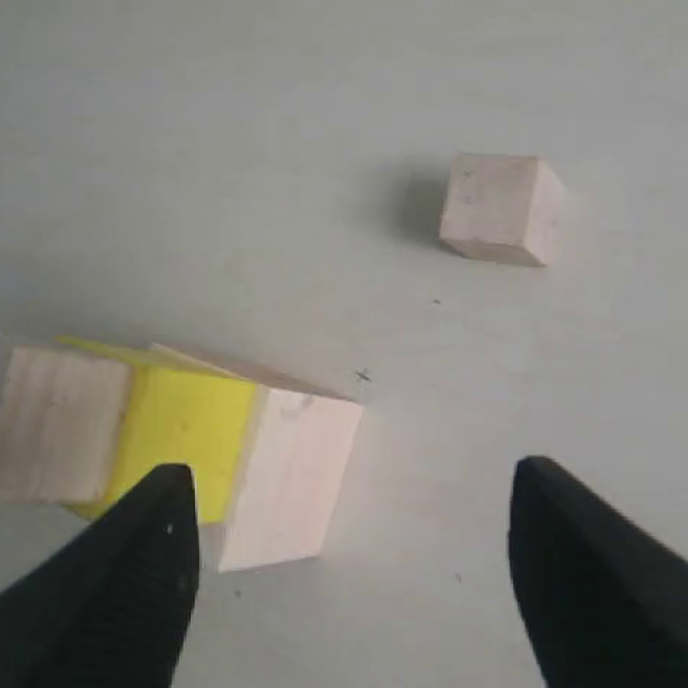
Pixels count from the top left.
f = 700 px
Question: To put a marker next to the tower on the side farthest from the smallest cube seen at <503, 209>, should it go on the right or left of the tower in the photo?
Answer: Left.

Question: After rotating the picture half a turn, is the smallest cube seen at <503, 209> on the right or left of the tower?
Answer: Left.

